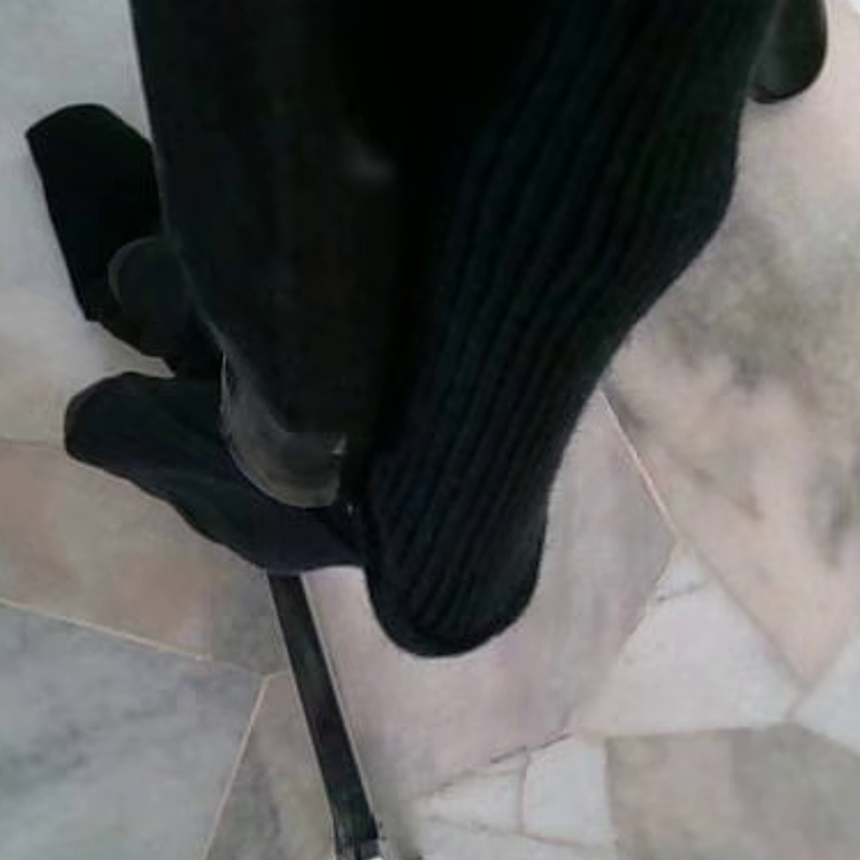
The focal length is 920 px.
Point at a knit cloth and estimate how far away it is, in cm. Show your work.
Position in the image: (587, 187)
Opposite edges: (427, 237), (623, 337)
Span in the image = √((623 − 427)² + (337 − 237)²) = 220 px
Actual span ≈ 1.5 cm
Distance from the camera = focal length × actual span ÷ span in the image = 920 × 1.5 ÷ 220 = 6.3 cm
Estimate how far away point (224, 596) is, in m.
0.66
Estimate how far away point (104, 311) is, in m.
0.58
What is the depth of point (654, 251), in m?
0.06
